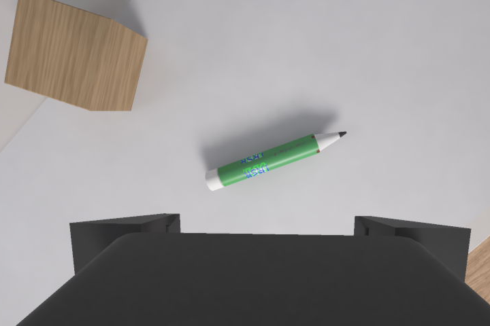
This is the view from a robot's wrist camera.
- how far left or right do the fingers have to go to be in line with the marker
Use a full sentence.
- The left/right displacement of the marker relative to the tool tip is 0.2 centimeters to the right.
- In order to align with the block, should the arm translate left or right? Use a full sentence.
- Aligning the TCP with the block requires a shift to the left.
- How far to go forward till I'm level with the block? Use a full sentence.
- Measured along the approach axis, the fingertips are short of the block by 5.0 centimeters.
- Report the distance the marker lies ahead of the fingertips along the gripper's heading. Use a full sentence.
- The forward distance from the fingertips along the tool axis to the marker is 8.9 centimeters.
